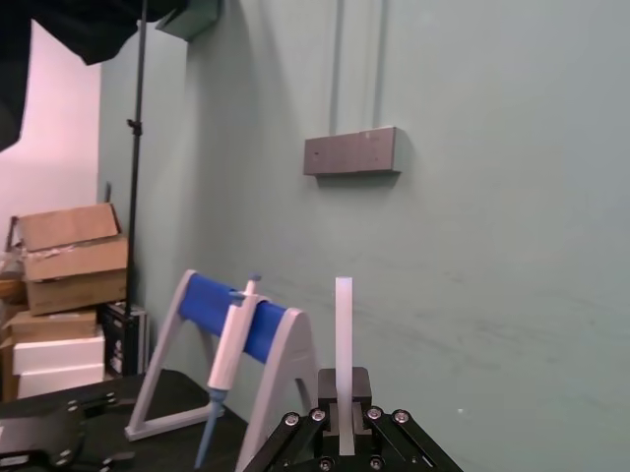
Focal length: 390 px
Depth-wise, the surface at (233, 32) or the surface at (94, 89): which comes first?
The surface at (233, 32).
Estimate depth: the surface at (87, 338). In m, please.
About 1.62 metres.
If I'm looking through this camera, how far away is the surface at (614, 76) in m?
About 0.54 metres.
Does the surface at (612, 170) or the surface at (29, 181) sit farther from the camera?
The surface at (29, 181).
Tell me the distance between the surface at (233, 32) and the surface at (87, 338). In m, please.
About 1.35 metres.
